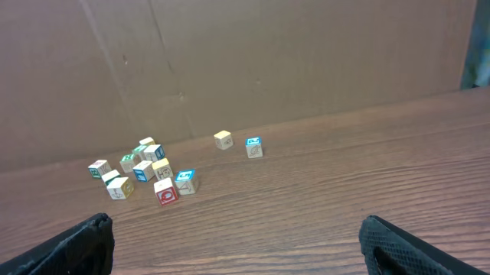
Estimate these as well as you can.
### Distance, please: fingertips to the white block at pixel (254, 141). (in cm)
38.9 centimeters.

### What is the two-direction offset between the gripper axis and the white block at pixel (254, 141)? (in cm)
Right by 2.0 centimeters, down by 13.9 centimeters.

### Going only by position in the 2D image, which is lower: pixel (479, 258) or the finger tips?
Pixel (479, 258).

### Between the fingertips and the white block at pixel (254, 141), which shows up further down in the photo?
The fingertips.

